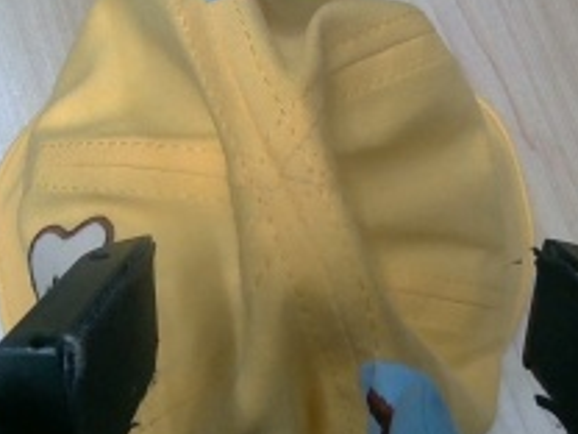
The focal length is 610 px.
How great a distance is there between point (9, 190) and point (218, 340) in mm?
132

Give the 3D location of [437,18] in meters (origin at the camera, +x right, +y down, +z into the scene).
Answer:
(0.063, -0.084, 0.261)

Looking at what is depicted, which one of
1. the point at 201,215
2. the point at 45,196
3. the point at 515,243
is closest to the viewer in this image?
the point at 201,215

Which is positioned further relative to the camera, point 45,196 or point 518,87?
point 518,87

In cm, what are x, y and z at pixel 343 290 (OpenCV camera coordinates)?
(0.8, 1.1, 9.2)

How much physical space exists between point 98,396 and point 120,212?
68mm

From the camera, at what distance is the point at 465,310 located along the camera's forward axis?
0.156 meters

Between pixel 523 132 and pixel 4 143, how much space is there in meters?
0.208

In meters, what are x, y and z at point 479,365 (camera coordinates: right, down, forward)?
(0.053, 0.041, 0.166)

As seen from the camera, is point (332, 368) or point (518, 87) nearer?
point (332, 368)

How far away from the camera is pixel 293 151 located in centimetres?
9.7

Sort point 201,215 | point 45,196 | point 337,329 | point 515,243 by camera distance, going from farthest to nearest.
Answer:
1. point 515,243
2. point 45,196
3. point 201,215
4. point 337,329

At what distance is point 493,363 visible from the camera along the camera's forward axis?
0.171m

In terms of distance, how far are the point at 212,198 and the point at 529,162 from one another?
17.7 centimetres

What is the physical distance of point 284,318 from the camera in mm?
105

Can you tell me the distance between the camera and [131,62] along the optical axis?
0.140 meters

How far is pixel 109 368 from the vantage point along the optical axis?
0.076 metres

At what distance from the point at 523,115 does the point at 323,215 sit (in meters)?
0.196

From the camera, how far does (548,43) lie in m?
0.265

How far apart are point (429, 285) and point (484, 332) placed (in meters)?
0.029

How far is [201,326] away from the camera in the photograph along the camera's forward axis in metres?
0.119

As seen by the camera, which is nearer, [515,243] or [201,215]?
[201,215]

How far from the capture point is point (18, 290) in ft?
0.695
